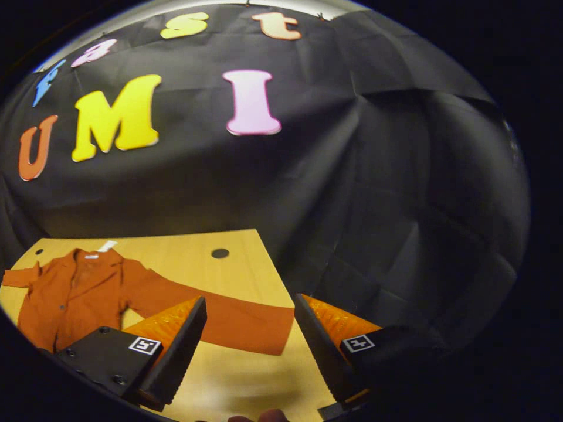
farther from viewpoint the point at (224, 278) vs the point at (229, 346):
The point at (224, 278)
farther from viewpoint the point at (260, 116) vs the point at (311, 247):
The point at (311, 247)
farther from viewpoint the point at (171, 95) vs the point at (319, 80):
The point at (319, 80)
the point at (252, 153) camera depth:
584 mm
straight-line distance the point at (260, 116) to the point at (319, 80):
327 mm
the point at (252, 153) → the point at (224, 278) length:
437 mm
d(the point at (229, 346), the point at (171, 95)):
768 mm
